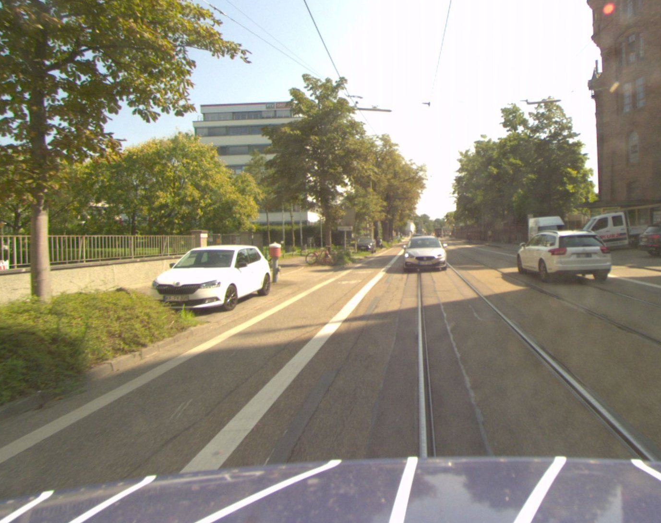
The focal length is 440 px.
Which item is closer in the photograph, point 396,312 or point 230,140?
point 396,312

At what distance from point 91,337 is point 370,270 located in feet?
48.5

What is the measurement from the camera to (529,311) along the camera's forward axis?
8213 mm

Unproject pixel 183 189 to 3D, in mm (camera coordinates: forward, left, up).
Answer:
(30824, 9186, 4795)

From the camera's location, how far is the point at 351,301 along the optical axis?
446 inches

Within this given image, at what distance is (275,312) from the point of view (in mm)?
10738

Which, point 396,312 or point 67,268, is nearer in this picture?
point 396,312

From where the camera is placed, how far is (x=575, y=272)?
9743mm

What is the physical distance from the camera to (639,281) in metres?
11.4

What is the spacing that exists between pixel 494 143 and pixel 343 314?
5535 cm

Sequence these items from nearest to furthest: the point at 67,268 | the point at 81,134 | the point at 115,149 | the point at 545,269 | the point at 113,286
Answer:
the point at 115,149 < the point at 81,134 < the point at 545,269 < the point at 113,286 < the point at 67,268

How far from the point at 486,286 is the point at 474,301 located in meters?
2.63

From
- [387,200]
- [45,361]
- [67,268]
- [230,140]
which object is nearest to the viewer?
[45,361]

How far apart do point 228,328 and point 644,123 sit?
31708 mm

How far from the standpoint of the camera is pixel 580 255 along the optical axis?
9.71m

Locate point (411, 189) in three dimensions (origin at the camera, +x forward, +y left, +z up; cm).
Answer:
(5435, -1063, 914)

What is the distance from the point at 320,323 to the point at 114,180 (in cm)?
2457

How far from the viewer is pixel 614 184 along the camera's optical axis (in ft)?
98.0

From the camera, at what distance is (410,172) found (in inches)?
2082

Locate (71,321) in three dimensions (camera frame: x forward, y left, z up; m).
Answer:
(6.56, 3.27, -0.76)

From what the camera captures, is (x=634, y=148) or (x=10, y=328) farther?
(x=634, y=148)

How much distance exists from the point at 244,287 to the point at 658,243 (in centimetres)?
1747

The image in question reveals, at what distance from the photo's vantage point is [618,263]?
9524 millimetres
